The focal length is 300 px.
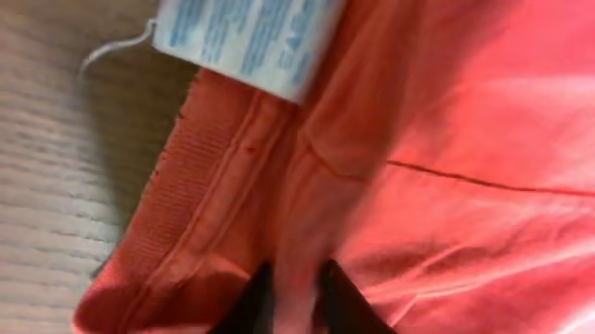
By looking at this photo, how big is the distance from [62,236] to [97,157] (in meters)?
0.026

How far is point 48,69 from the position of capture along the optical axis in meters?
0.066

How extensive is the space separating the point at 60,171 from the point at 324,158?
0.067m

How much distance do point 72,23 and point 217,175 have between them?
0.147 feet

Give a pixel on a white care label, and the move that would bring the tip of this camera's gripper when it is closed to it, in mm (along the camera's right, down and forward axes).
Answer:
(246, 38), offset (-10, -61, -31)

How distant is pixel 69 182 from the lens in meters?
0.077

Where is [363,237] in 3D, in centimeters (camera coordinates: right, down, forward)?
(2.0, 2.2, 9.4)

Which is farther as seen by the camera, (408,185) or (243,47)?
(408,185)

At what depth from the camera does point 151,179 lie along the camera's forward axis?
3.04 inches

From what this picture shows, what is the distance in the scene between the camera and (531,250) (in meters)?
0.123

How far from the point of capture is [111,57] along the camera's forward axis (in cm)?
6.8

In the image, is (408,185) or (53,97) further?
(408,185)

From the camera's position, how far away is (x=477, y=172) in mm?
98

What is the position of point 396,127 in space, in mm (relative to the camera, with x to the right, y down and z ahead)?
(26, -11, 83)

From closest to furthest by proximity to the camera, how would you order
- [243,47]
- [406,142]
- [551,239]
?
[243,47] → [406,142] → [551,239]

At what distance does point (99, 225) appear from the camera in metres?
0.083

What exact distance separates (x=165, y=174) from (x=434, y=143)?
7.5 centimetres

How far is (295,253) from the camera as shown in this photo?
8.6cm
